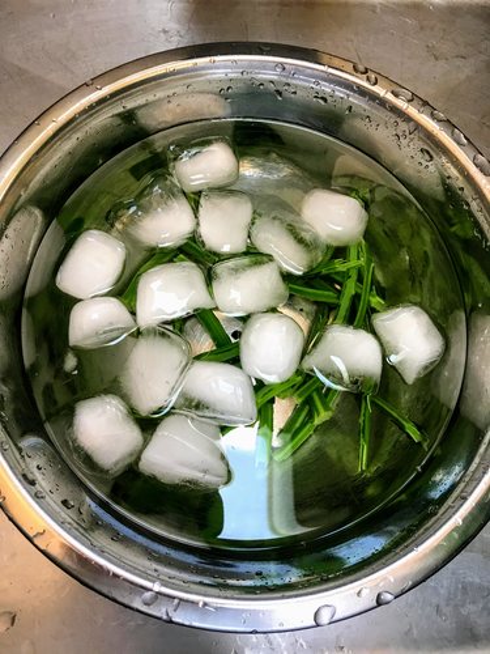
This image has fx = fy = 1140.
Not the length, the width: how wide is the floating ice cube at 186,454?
0.036 m

